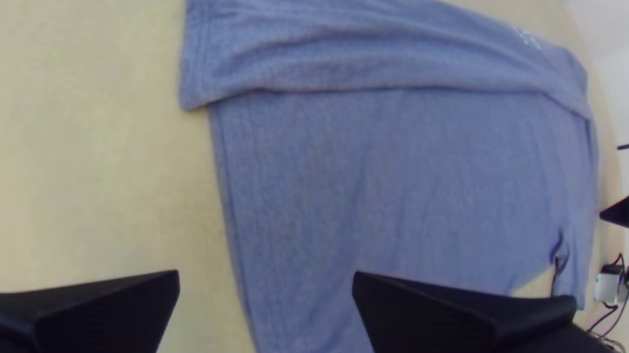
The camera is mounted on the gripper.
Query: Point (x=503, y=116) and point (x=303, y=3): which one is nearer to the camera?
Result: Point (x=303, y=3).
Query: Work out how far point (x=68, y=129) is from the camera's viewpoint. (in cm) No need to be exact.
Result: Around 17 cm.
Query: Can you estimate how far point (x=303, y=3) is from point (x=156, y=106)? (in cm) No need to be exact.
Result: Around 15 cm.
